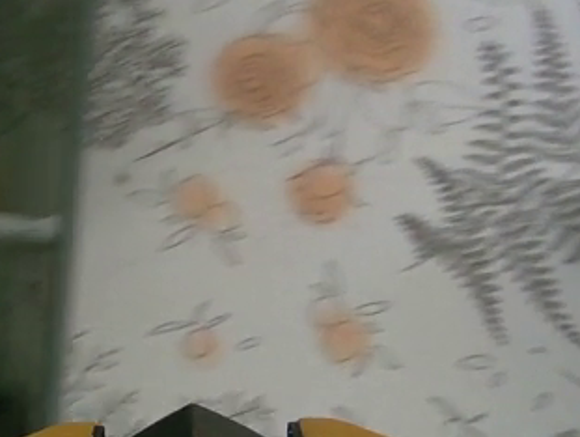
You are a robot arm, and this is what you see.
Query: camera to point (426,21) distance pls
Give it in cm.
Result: Estimated at 24.0 centimetres.
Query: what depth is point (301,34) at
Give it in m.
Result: Depth: 0.230 metres.
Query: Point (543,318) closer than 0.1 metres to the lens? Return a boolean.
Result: False
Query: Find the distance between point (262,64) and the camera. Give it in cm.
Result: 22.6 centimetres, roughly.
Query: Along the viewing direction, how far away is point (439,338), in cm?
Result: I'd estimate 23.0 centimetres.
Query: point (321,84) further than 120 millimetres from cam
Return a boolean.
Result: True
